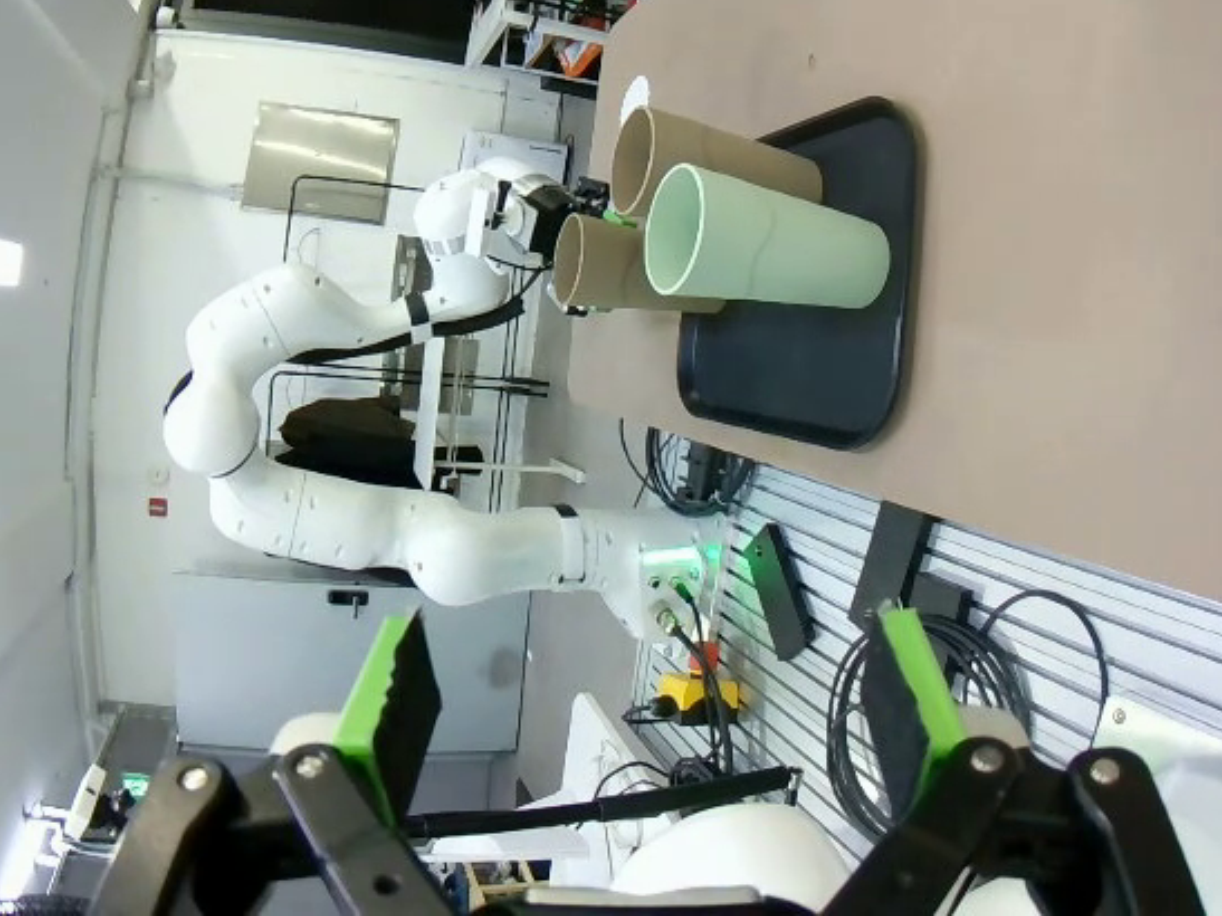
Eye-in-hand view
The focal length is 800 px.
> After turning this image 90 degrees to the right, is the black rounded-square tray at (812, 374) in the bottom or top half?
bottom
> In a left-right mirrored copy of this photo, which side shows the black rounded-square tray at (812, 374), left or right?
left
